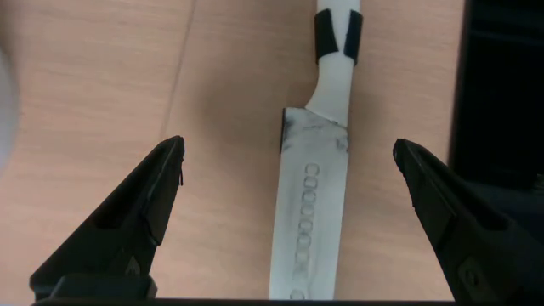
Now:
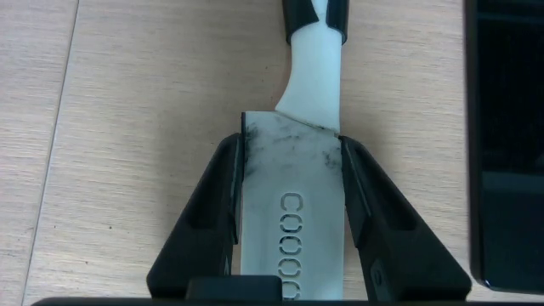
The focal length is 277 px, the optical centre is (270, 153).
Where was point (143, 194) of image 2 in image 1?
[223, 156]
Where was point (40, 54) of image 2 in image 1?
[160, 55]
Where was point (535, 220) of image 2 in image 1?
[497, 204]
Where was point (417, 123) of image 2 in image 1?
[419, 127]
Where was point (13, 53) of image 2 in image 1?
[143, 52]
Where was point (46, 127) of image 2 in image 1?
[162, 105]
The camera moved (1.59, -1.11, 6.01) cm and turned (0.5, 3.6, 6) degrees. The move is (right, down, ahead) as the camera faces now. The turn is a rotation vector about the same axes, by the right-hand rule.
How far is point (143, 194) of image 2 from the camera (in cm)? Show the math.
In image 1: (223, 156)
Lens distortion: small
With the camera's turn undone = (223, 156) rotated by (-0.5, -3.6, -6) degrees = (206, 164)
Shift in x = 206 - 143 = 63 px
Pixels from centre = 206 - 270 = -64 px
Depth = (focal length * move right - pixels from centre * move ahead) / shift = (277 * 1.59 - (-64) * 6.01) / 63 = (440.43 - (-384.64)) / 63 = 825.07 / 63 = 13.1 cm
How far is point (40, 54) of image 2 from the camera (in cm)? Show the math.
In image 1: (160, 55)
Lens distortion: small
With the camera's turn undone = (160, 55) rotated by (-0.5, -3.6, -6) degrees = (130, 68)
Shift in x = 130 - 40 = 90 px
Pixels from centre = 130 - 270 = -140 px
Depth = (focal length * move right - pixels from centre * move ahead) / shift = (277 * 1.59 - (-140) * 6.01) / 90 = (440.43 - (-841.4)) / 90 = 1281.83 / 90 = 14.2 cm
